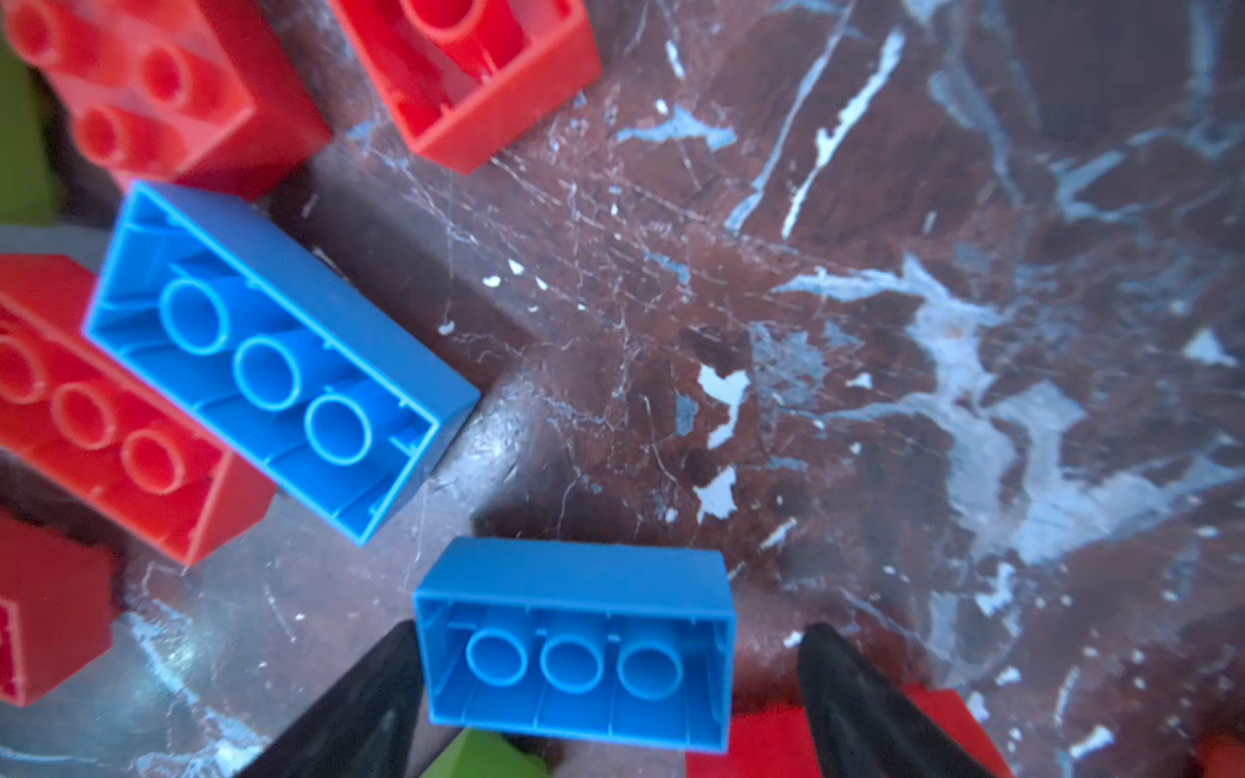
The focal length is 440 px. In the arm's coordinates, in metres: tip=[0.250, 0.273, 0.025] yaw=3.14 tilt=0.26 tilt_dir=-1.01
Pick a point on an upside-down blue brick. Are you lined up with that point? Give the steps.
Upside-down blue brick: pixel (579, 701)
Going straight down, the gripper lands at: (600, 643)
Gap right in the picture: about -0.004 m
Gap up in the picture: about -0.011 m
Picture right, in the arm's axes = (cos(yaw), sin(yaw)) = (cos(3.14), sin(3.14)) = (-1.000, 0.002)
Picture up, in the arm's axes = (-sin(yaw), cos(yaw)) = (-0.002, -1.000)
Move = gap right * picture right + gap up * picture up = -0.004 * (-1.000, 0.002) + (-0.011) * (-0.002, -1.000) = (0.004, 0.011) m
Goal = tip + move = (0.250, 0.273) + (0.004, 0.011) = (0.254, 0.284) m
Length of the move = sqrt(0.004^2 + 0.011^2) = 0.012 m
Lined up (within 0.02 m)? 0.012 < 0.02, so yes
